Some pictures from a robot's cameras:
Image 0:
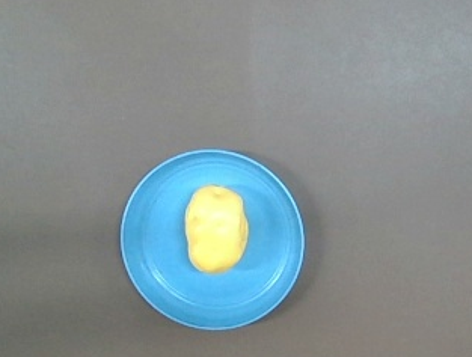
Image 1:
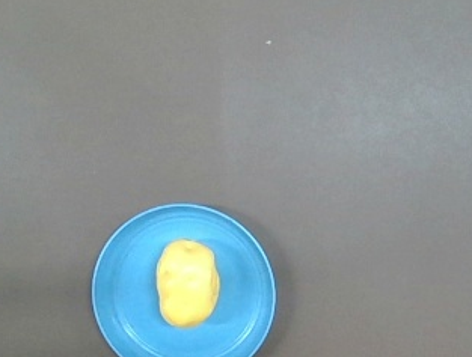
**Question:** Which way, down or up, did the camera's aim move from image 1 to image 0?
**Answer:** down

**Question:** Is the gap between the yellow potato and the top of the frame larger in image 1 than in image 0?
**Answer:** yes

